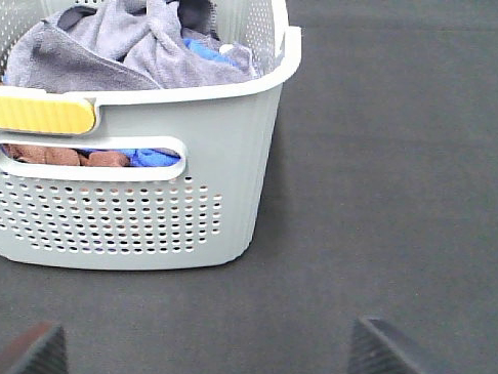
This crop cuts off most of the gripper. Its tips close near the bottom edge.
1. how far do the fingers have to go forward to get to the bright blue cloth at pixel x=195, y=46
About 44.1 cm.
